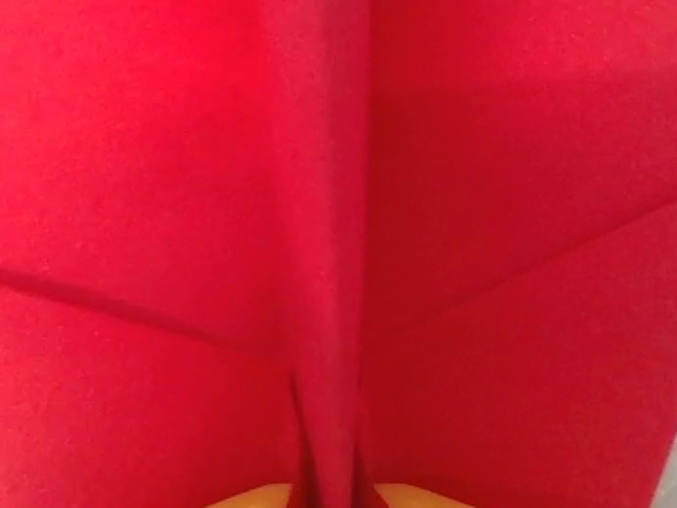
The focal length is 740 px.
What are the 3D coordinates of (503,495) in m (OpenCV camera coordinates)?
(0.021, 0.031, 0.094)

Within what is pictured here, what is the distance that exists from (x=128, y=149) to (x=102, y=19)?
0.019 meters

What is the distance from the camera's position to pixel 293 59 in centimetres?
10.0

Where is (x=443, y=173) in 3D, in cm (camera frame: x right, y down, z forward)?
(1.4, -1.1, 9.9)

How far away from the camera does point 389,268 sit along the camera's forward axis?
9.8cm

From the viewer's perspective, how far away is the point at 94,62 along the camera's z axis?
0.102 meters

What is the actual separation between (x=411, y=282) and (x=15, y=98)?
0.198 feet

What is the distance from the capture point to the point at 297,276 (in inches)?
3.89

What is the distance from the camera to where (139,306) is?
3.91 inches

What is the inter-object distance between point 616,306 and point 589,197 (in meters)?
0.015

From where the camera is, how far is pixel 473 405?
0.096 m

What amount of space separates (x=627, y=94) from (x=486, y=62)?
0.063ft

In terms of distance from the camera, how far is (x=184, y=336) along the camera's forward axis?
9.9 cm

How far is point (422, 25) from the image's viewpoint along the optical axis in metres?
0.100

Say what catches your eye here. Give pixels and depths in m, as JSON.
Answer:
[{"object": "paper plane", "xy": [109, 160], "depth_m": 0.101}]
